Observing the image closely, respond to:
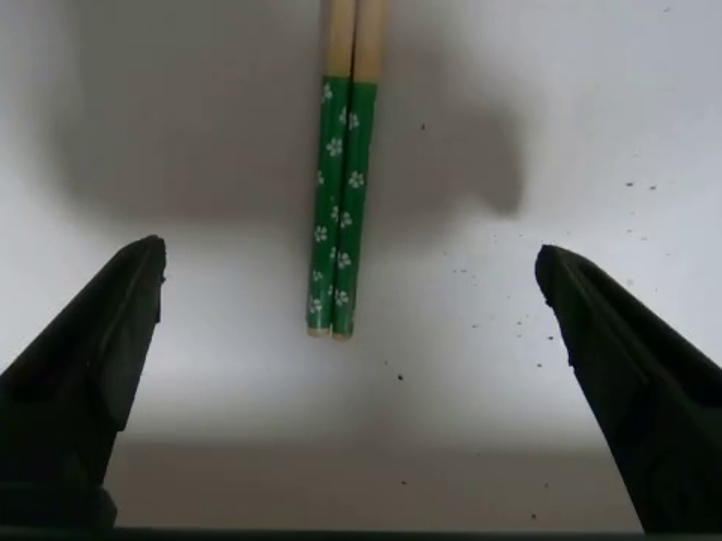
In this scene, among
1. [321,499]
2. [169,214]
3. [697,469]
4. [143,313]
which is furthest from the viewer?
[321,499]

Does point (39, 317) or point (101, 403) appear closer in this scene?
point (101, 403)

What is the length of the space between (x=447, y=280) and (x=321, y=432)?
0.067 meters

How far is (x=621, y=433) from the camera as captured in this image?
93mm

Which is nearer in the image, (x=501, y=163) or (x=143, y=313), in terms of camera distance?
(x=143, y=313)

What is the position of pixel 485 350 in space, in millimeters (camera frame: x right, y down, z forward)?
(39, 26, 160)

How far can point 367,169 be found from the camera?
5.14 inches

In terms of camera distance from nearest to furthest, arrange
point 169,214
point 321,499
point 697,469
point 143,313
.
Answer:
point 697,469, point 143,313, point 169,214, point 321,499

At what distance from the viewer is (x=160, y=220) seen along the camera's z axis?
130 millimetres

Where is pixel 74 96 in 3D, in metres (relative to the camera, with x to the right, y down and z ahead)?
(-0.071, -0.043, 0.115)

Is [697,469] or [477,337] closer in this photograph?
[697,469]

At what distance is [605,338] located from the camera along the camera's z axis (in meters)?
0.095

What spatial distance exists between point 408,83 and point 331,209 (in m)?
0.038

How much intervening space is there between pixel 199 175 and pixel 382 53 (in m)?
0.056

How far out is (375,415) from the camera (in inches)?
6.51

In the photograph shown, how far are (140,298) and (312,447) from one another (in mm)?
94

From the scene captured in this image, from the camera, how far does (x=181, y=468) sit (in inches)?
6.50

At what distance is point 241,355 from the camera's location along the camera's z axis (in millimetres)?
151

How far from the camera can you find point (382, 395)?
0.162 meters

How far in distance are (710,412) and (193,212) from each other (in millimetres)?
117

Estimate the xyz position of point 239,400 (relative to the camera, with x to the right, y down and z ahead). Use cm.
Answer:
(-4.0, 4.2, 15.7)

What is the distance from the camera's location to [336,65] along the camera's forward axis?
0.120m

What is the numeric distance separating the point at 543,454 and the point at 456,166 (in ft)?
0.367
